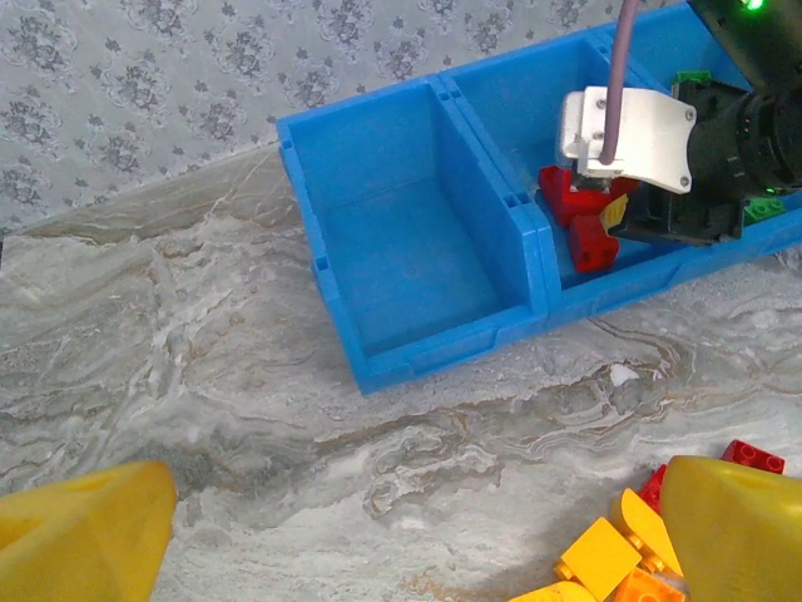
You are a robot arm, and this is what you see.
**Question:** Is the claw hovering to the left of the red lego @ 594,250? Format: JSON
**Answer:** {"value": true}

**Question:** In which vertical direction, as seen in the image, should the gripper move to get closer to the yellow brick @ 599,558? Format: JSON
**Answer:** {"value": "down"}

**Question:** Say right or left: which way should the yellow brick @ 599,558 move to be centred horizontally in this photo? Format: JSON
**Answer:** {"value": "left"}

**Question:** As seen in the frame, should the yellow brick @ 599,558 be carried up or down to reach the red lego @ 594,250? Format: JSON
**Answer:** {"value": "up"}

